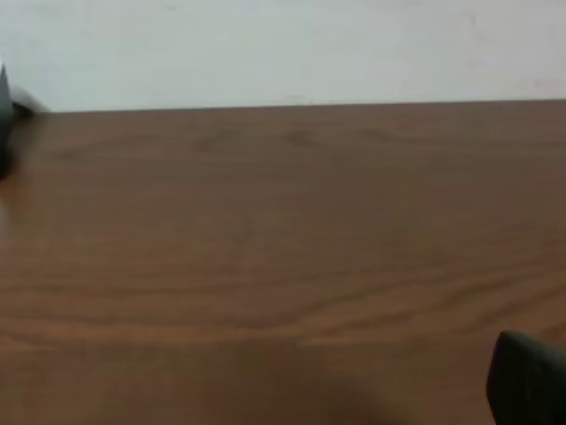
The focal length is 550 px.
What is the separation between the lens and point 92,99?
590 millimetres

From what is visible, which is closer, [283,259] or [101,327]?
[101,327]

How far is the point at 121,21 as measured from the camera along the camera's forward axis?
1.803 ft

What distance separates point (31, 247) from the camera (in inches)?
15.24

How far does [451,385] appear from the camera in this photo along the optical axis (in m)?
0.313

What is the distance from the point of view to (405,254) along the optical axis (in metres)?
0.408

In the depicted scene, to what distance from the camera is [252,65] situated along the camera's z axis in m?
0.597

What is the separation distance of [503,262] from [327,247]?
0.393ft

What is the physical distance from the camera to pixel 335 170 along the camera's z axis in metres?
0.507

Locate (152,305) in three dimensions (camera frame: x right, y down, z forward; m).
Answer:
(-0.084, 0.059, 0.347)

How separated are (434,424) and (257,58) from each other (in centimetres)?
41.9

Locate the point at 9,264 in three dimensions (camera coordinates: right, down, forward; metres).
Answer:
(-0.194, 0.037, 0.369)

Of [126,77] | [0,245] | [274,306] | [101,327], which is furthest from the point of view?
[126,77]

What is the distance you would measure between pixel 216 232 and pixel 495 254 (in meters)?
0.198

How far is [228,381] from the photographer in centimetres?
30.3

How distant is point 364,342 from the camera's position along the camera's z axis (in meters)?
0.334

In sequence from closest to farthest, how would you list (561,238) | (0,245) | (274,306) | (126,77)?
(274,306) → (0,245) → (561,238) → (126,77)

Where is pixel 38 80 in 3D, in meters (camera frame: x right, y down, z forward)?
(-0.269, -0.145, 0.570)

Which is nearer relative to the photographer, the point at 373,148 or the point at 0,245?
the point at 0,245

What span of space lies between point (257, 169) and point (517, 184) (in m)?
0.221

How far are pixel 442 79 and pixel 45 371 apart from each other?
0.517m

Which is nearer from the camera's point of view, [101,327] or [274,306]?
[101,327]

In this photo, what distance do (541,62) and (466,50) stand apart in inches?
3.42
